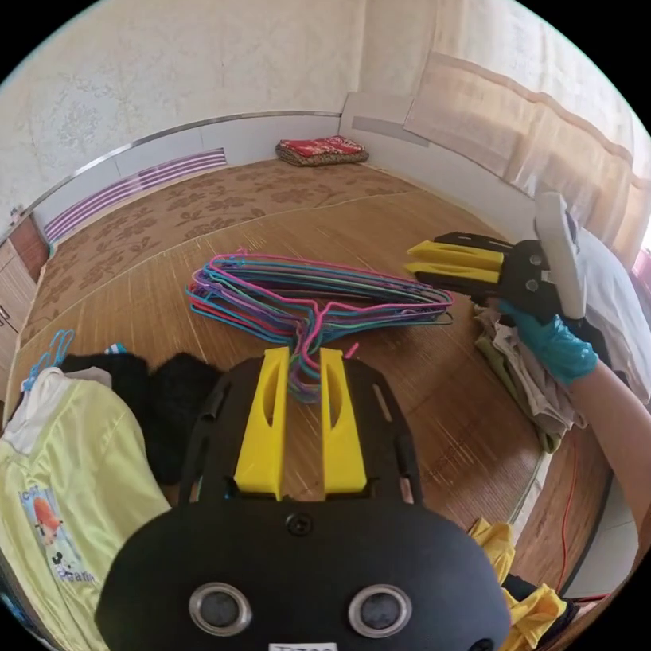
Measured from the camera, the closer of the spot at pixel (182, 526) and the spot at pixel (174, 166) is the spot at pixel (182, 526).
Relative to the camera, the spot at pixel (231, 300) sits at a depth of 0.394 m.
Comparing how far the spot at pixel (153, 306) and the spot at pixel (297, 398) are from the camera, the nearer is the spot at pixel (297, 398).
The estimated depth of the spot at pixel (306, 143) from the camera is 1.396 m.
